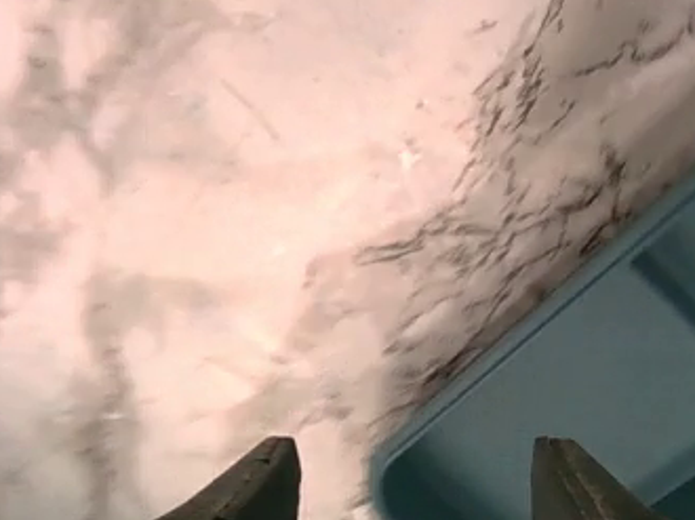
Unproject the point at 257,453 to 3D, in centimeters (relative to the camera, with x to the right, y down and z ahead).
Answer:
(-1.4, 3.1, 13.5)

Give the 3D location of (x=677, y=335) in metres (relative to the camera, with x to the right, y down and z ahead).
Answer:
(0.092, 0.021, 0.221)

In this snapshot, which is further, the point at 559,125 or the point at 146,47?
the point at 146,47

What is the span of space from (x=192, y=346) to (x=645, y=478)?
149mm

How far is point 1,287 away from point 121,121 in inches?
3.03

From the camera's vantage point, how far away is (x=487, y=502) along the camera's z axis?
0.260 m

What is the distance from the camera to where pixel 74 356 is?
0.944ft

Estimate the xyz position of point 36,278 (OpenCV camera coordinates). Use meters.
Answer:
(-0.099, 0.007, 0.280)

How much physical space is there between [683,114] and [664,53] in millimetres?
16

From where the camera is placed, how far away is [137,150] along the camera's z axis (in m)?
0.253

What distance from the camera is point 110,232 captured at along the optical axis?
0.872 ft

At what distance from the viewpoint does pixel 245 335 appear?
0.869 ft

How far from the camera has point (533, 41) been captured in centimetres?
20.9

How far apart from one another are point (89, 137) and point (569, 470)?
0.187 m

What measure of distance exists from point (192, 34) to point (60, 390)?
134mm

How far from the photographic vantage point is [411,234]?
0.236 metres

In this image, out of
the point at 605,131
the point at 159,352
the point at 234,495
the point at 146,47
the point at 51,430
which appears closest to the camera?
the point at 234,495

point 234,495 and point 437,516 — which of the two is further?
point 437,516

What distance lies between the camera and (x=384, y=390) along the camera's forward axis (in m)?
0.257

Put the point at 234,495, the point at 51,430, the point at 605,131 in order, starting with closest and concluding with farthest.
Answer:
the point at 234,495, the point at 605,131, the point at 51,430

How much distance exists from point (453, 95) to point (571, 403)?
9.5cm

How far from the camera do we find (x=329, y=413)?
26.6 centimetres
